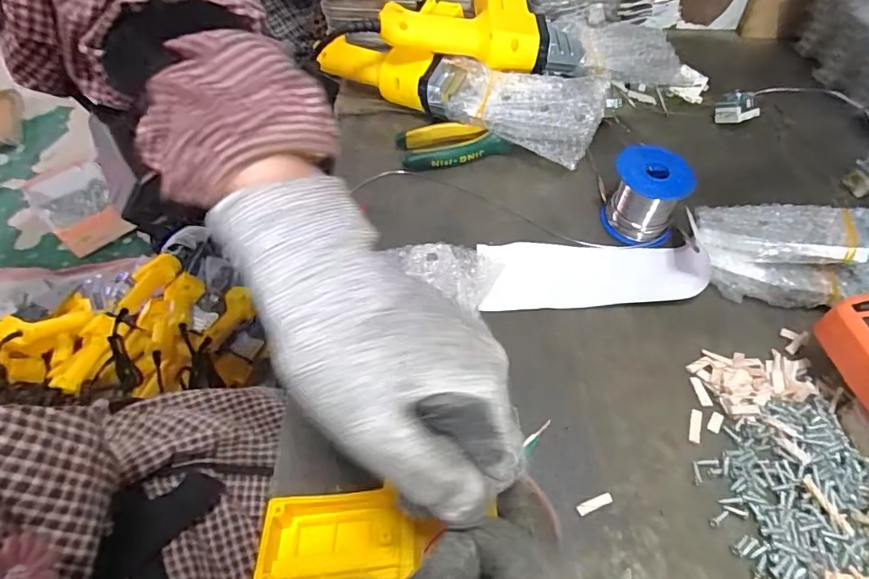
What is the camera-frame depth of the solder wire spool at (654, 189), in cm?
41.3
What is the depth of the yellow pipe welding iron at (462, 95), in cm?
50.5
